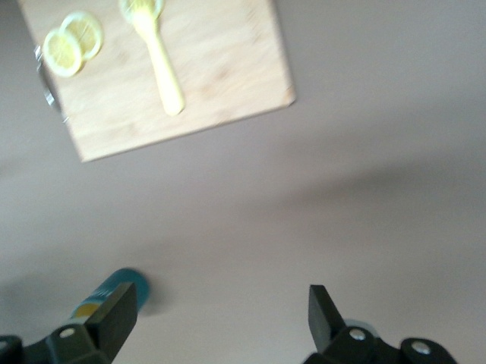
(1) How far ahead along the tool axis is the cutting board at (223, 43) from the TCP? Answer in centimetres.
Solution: 25.6 cm
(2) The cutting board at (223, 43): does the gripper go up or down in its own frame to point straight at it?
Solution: Up
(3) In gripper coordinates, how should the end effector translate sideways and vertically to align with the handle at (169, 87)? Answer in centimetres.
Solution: Left by 9.3 cm, up by 16.5 cm
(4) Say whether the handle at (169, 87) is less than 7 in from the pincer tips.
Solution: No
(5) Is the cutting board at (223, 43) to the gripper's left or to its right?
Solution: Left
